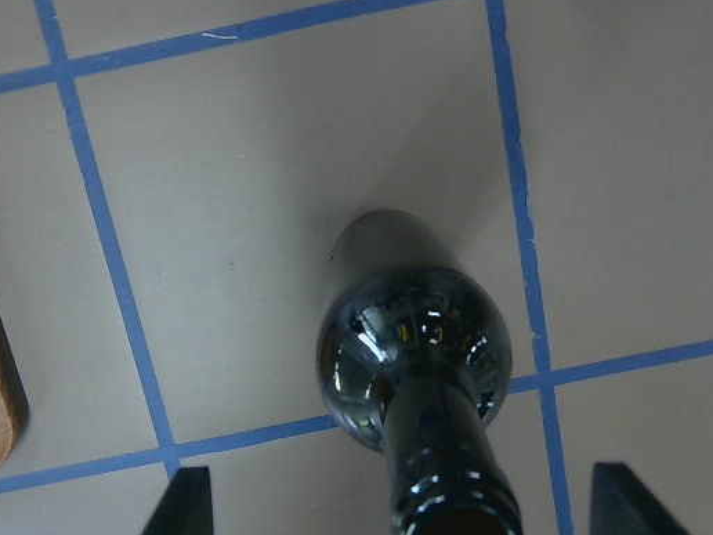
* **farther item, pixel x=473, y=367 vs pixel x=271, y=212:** Pixel x=271, y=212.
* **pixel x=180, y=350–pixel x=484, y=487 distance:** 0.283 metres.
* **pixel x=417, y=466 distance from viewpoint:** 0.156 metres.
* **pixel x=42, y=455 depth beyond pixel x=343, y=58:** 0.054 metres.
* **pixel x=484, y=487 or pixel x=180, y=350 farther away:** Pixel x=180, y=350.
